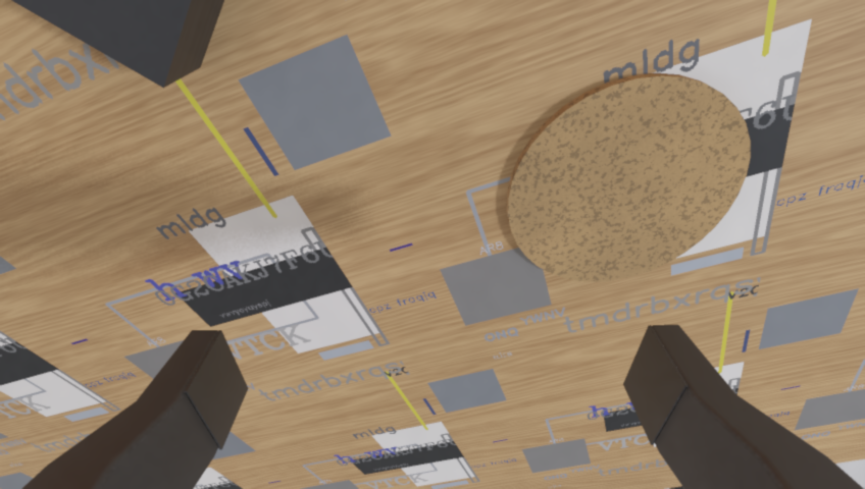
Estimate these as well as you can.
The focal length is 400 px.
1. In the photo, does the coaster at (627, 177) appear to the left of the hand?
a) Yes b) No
b
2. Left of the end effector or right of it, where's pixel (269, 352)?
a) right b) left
b
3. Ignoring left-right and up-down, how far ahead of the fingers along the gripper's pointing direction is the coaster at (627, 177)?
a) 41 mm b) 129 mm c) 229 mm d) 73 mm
d
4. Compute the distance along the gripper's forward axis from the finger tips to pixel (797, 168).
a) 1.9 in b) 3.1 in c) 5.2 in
b
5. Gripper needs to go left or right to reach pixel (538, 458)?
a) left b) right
b
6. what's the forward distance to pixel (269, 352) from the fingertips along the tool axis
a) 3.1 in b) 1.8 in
a
